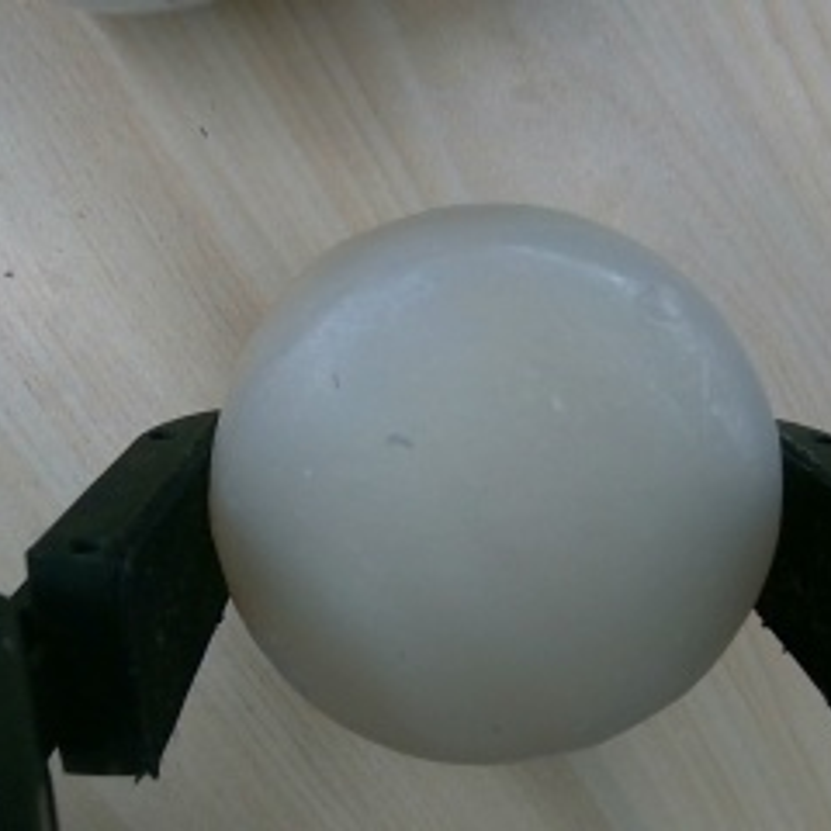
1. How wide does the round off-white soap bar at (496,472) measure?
6.1cm
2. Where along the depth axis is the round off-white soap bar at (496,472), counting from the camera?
7.4cm
